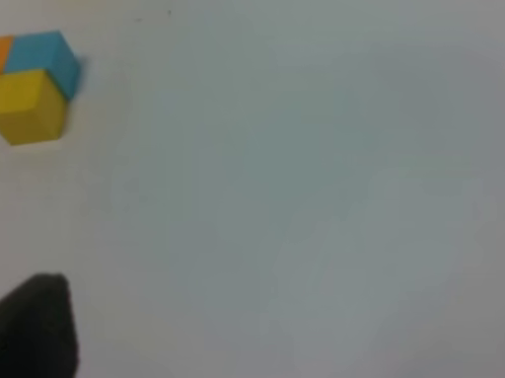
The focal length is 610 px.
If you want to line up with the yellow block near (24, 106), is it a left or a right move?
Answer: Going by the photo, left.
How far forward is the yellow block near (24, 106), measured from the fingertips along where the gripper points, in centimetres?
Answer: Approx. 31.5 centimeters.
